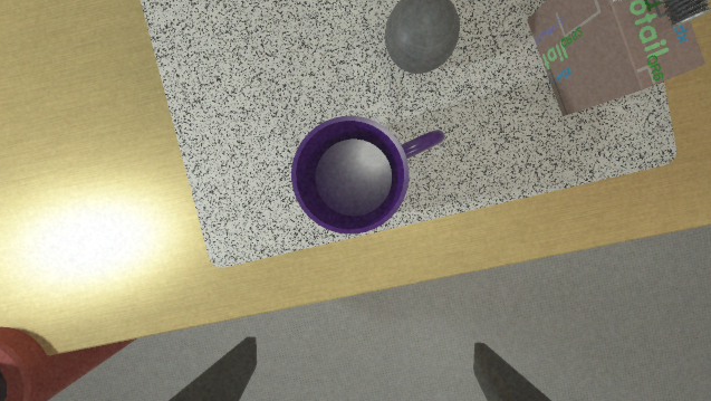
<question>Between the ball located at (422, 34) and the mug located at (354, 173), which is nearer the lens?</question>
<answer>ball</answer>
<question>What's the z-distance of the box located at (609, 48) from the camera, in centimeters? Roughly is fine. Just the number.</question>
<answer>19</answer>
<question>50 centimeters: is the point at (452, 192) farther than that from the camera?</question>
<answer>no</answer>
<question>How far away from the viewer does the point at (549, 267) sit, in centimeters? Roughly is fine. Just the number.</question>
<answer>93</answer>
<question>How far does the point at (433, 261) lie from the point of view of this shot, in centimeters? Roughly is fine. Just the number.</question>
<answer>27</answer>
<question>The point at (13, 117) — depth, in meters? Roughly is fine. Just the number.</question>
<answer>0.27</answer>
